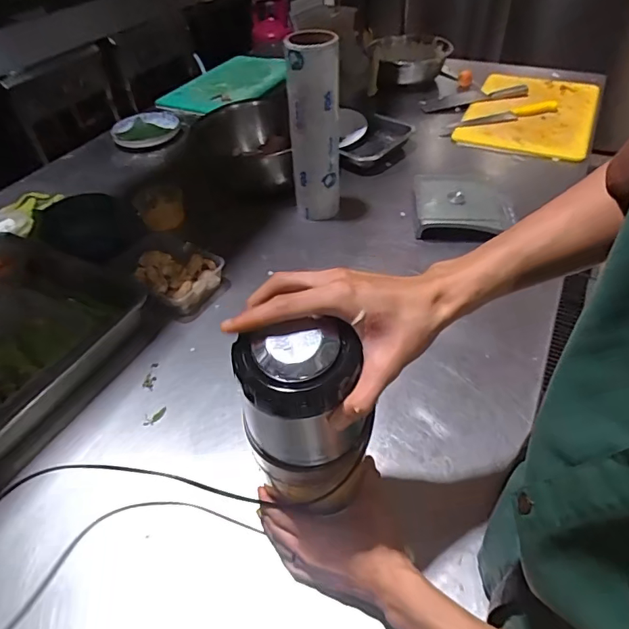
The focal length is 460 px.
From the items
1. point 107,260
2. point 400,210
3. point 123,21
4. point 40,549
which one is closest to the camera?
point 40,549

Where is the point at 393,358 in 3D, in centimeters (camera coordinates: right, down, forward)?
(5.8, 3.2, 33.5)

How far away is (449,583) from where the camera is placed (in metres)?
0.469

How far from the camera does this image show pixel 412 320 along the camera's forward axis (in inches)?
13.27

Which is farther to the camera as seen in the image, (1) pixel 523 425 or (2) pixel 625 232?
(1) pixel 523 425

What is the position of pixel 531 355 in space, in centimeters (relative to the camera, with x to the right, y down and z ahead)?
(31.7, 6.0, 66.9)

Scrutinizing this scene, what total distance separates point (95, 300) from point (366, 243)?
493 mm

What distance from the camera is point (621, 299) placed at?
0.807ft

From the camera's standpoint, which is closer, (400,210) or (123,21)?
(123,21)

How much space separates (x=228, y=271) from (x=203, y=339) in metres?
0.156

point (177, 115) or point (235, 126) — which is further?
point (177, 115)

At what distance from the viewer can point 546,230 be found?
351mm

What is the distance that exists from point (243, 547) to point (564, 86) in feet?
4.777

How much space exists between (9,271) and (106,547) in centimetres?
50.4

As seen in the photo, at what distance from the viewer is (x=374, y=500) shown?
471 millimetres

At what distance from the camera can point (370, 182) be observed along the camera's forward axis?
3.522ft

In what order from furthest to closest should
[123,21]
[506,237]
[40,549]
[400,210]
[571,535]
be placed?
[400,210]
[123,21]
[40,549]
[506,237]
[571,535]

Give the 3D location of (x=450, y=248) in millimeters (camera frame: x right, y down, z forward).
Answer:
(250, -121, 842)

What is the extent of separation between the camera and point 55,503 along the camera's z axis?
1.748 ft

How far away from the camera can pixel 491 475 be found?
1.759 ft

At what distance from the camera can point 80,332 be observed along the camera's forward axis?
65.6cm

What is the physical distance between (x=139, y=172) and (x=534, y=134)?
963 millimetres

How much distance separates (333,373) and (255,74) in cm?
147.7
